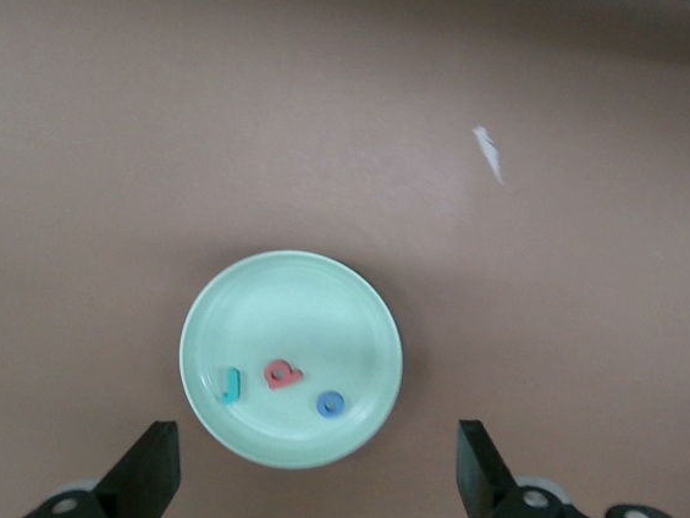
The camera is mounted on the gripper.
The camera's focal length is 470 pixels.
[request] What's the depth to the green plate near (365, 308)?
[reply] 43.4 cm.
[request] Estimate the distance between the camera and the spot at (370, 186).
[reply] 43.0 cm.
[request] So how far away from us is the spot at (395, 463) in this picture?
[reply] 45.6 cm.
